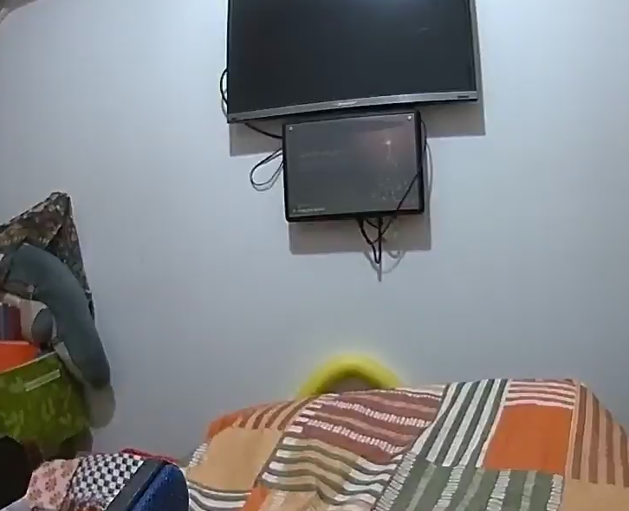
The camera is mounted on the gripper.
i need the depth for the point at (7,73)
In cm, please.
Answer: 183.7 cm
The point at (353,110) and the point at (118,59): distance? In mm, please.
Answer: 878 mm
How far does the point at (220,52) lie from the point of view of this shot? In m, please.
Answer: 1.606 m
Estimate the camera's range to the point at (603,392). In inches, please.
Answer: 54.1 in
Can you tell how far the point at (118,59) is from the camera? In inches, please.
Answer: 66.9 in
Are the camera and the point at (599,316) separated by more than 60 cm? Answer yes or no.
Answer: yes
